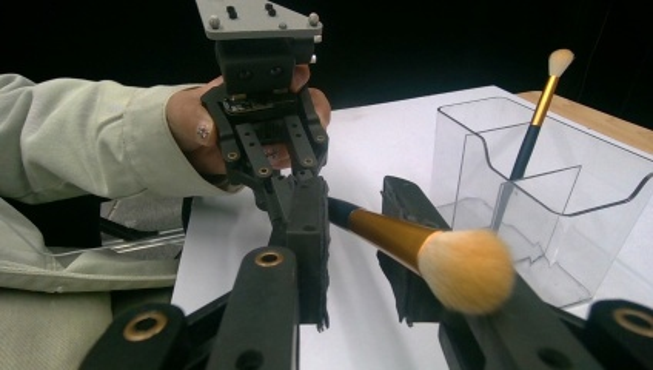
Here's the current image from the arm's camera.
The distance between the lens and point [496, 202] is 21.4 cm.
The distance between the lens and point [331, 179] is 38.0 cm.
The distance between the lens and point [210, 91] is 23.2 cm.
